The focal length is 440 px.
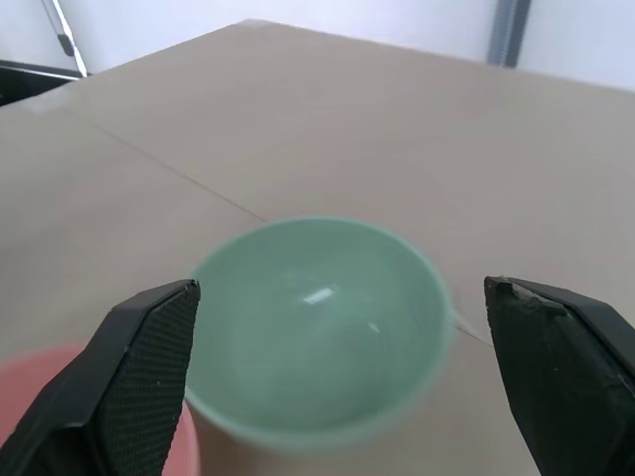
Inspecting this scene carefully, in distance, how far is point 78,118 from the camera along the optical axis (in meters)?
0.53

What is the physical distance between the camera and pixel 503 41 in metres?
0.74

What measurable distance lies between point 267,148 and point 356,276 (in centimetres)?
22.2

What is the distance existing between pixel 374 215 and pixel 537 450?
0.28 metres

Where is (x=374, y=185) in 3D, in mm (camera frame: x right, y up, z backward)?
(49, 45, -381)

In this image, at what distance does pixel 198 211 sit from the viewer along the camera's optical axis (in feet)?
1.21

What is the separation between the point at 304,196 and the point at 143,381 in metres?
0.31

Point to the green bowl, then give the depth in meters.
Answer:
[318,333], 0.256 meters

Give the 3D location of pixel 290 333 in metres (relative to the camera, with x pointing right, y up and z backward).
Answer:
(-0.016, -0.055, -0.251)

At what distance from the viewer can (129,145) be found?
467mm

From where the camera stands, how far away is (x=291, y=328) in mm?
252

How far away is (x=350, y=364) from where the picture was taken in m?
0.24

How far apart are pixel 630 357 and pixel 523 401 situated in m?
0.03

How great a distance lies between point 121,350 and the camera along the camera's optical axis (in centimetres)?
6.4

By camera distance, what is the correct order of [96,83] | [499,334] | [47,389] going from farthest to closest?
1. [96,83]
2. [499,334]
3. [47,389]

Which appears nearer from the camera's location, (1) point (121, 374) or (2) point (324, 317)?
(1) point (121, 374)

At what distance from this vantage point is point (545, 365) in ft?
0.25

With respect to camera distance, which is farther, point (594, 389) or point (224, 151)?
point (224, 151)
